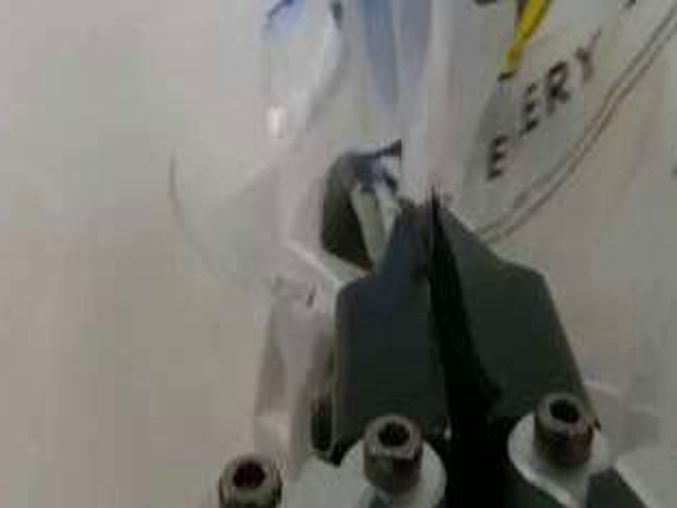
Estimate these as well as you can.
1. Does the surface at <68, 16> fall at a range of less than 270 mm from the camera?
nope
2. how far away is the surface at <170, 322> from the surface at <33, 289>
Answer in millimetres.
roughly 147 mm
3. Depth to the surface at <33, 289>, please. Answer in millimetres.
roughly 674 mm
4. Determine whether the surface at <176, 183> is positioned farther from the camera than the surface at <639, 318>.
yep
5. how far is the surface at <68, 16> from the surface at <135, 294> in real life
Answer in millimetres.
roughly 193 mm
